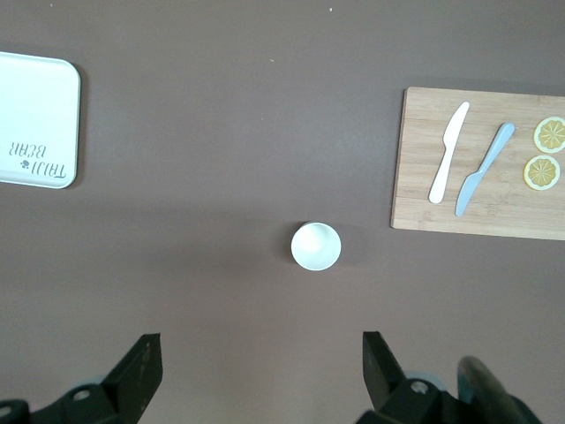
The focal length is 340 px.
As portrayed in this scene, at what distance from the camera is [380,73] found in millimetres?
572

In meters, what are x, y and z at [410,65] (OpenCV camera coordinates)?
(0.211, -0.248, 0.569)

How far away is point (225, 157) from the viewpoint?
0.59m

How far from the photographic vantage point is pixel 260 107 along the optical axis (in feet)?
1.91

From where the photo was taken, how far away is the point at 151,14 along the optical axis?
56.8cm

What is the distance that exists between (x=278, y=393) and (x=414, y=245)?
1.239 feet

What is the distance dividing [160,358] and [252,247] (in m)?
0.47

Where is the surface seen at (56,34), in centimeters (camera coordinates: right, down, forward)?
(-38.7, -30.3, 57.5)

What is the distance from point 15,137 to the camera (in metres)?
0.59

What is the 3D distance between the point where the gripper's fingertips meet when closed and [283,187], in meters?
0.45

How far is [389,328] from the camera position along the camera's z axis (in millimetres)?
627

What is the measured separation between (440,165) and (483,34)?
0.23 meters

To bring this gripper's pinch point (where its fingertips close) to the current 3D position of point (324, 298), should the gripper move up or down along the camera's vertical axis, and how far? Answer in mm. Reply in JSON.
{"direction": "down", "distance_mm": 95}

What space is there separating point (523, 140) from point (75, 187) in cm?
78.1

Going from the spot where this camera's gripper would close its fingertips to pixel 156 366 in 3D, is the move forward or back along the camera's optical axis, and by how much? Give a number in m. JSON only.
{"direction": "back", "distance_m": 0.019}

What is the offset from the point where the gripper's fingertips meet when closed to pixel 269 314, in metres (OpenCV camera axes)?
(-0.017, 0.127, 0.465)

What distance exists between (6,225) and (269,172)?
49.2cm

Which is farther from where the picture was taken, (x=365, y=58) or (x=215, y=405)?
(x=215, y=405)

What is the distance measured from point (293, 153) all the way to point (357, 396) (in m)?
0.47

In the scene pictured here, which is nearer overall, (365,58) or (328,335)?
(365,58)

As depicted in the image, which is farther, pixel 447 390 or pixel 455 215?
pixel 447 390

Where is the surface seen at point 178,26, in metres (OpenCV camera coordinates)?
(-0.178, -0.315, 0.570)

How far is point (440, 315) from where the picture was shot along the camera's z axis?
0.62 metres

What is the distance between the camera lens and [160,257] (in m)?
0.62

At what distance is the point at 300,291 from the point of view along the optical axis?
0.62 m
